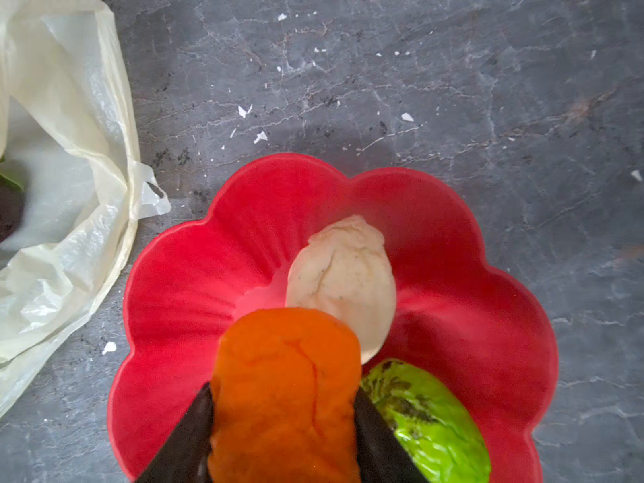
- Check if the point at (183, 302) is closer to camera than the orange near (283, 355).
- no
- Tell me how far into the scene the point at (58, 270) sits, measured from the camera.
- 15.0 cm
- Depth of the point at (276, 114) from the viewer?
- 21.0 cm
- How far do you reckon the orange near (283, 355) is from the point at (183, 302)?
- 12.6 cm
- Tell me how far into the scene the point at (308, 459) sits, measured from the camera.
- 7.2 cm
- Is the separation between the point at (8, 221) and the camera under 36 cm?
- yes
